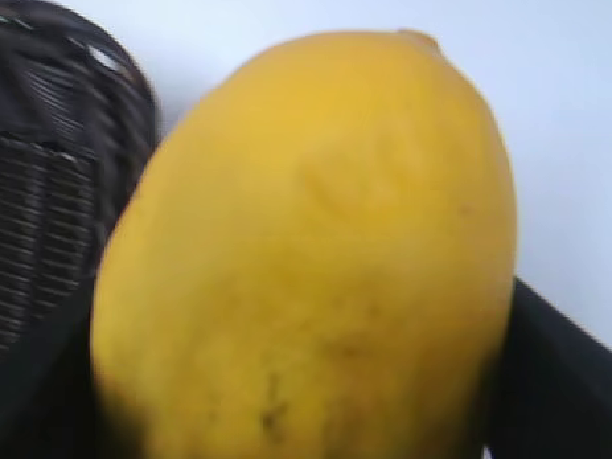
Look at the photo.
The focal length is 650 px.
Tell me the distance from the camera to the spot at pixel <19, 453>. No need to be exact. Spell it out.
eight centimetres
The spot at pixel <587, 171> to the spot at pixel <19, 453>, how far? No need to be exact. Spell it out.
twenty-six centimetres
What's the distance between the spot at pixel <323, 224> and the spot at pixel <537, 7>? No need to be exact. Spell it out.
twenty-five centimetres
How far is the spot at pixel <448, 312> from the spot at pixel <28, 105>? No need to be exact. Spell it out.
twenty-two centimetres
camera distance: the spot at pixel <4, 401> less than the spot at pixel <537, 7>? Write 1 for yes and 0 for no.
1
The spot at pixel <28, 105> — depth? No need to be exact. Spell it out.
twenty-six centimetres
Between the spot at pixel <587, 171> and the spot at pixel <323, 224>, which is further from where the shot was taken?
the spot at pixel <587, 171>
